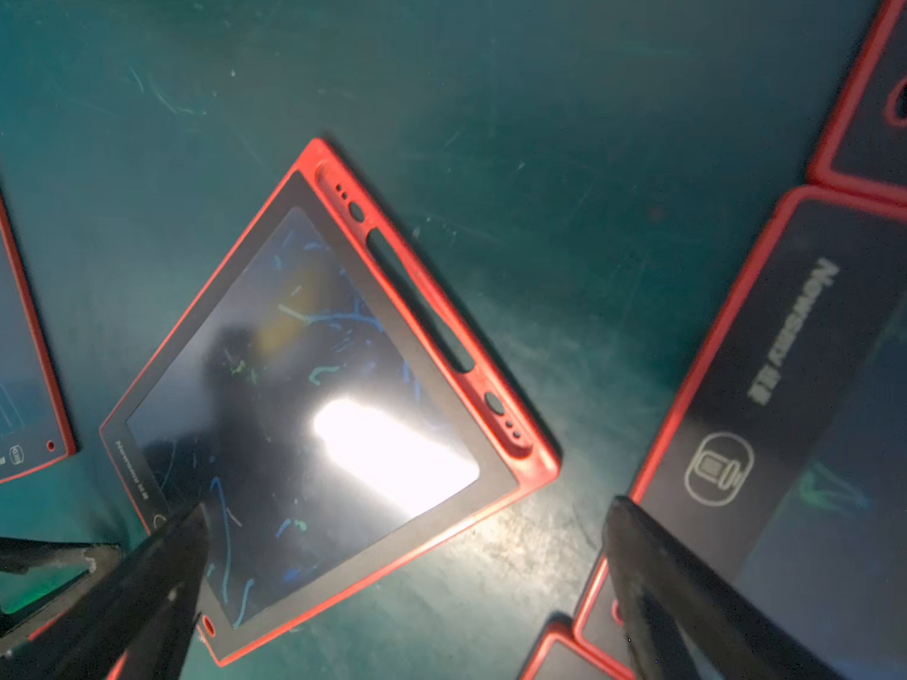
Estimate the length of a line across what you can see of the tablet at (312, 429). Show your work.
Actual size ≈ 14.7 cm
Opposite edges: (220, 266), (392, 570)
Size in pixels = √((392 − 220)² + (570 − 266)²) = 349 px
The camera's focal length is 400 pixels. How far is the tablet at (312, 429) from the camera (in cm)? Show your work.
Depth = focal length × actual size ÷ size in pixels = 400 × 14.7 ÷ 349 = 16.8 cm
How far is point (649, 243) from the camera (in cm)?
11.7
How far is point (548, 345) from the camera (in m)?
0.13
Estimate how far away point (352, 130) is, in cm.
15.4
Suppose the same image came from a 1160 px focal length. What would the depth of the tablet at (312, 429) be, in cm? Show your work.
Depth = focal length × actual size ÷ size in pixels = 1160 × 14.7 ÷ 349 = 48.9 cm
